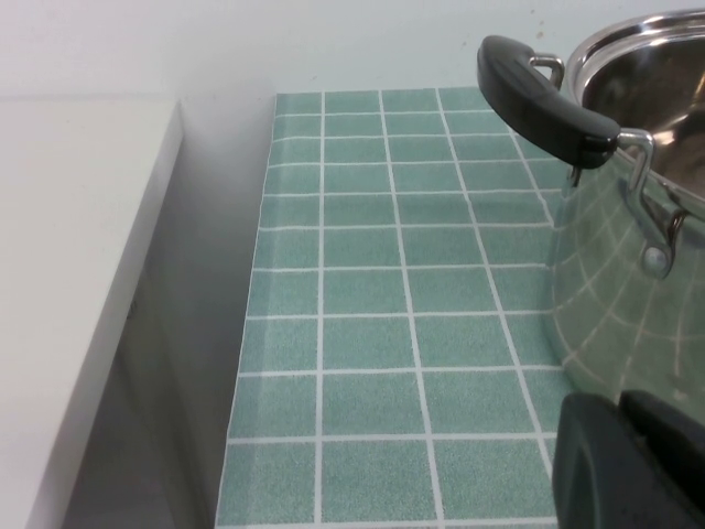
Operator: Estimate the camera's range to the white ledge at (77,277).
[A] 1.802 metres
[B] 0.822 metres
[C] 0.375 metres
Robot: [C] 0.375 metres
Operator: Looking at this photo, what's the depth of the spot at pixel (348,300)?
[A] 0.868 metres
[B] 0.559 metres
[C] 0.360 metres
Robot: [C] 0.360 metres
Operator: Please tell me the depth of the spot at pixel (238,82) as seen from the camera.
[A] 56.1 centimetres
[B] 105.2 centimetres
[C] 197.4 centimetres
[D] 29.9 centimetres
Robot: [A] 56.1 centimetres
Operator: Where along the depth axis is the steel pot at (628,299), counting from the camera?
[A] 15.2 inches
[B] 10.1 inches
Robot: [B] 10.1 inches
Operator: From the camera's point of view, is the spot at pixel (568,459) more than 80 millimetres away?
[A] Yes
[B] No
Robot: [A] Yes
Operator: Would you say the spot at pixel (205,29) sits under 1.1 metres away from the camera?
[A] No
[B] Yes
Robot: [B] Yes
